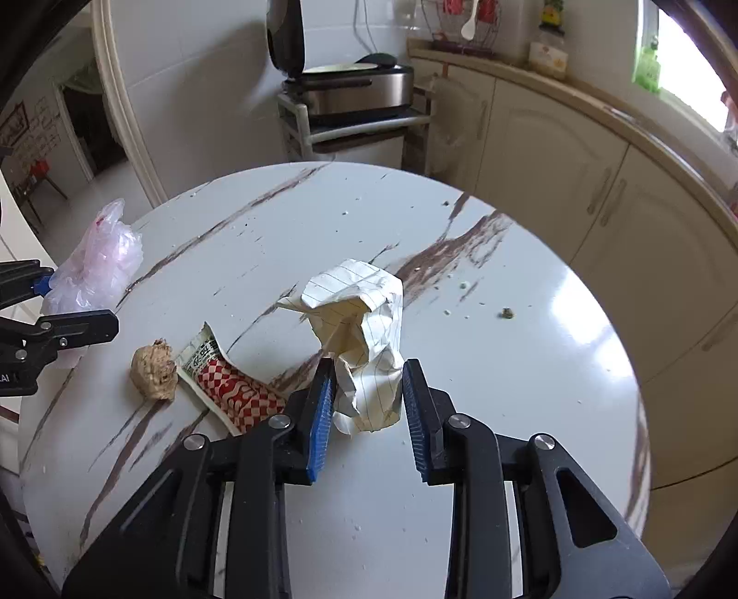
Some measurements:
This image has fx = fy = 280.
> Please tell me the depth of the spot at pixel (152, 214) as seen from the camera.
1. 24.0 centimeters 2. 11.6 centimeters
1
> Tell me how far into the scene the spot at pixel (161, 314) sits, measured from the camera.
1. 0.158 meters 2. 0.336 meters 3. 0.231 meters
1
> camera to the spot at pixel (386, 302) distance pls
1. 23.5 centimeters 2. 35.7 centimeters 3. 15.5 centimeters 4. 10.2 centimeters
4
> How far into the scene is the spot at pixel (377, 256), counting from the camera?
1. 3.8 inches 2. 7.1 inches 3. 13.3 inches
2
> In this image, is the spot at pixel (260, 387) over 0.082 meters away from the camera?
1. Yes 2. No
1
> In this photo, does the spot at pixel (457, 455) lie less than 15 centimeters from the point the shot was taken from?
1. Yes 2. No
1
